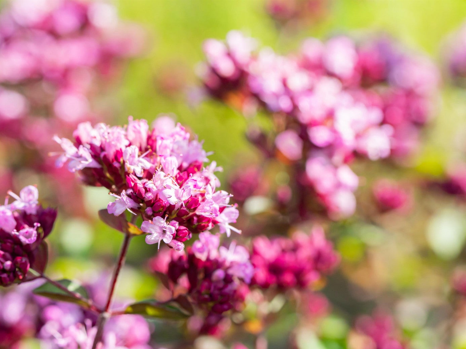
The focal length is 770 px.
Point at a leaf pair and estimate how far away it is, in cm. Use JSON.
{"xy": [119, 223], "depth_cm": 12.4}
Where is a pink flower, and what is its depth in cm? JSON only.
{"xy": [75, 156], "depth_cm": 12.3}
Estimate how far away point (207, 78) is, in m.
0.173
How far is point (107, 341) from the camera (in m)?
0.135
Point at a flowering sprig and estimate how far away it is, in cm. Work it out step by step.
Position in the image: (152, 178)
Endpoints: (56, 138), (236, 229)
Span in the image = √((236 - 56)² + (229 - 138)²) = 202 px
True span ≈ 3.1 cm
Distance = focal length × true span / span in the image = 770 × 3.1 / 202 = 11.8 cm
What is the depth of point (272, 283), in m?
0.146
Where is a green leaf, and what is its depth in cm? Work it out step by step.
Position in the image: (159, 309)
Endpoints: (125, 309), (191, 311)
Span in the image = √((191 - 125)² + (311 - 309)²) = 66 px
True span ≈ 1.1 cm
Distance = focal length × true span / span in the image = 770 × 1.1 / 66 = 12.8 cm
